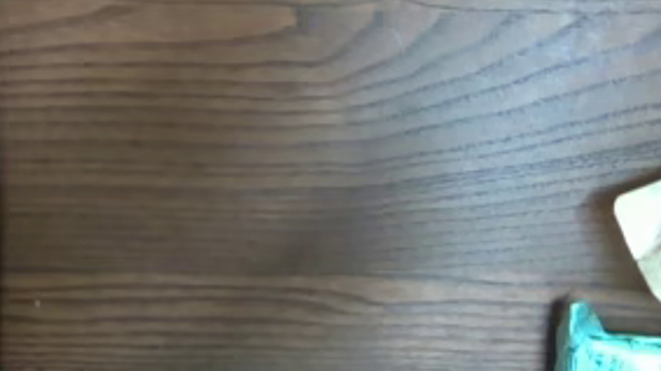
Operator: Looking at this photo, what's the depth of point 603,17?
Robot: 337 mm
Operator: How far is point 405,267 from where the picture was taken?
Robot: 350 mm
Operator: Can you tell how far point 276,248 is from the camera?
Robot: 351 mm
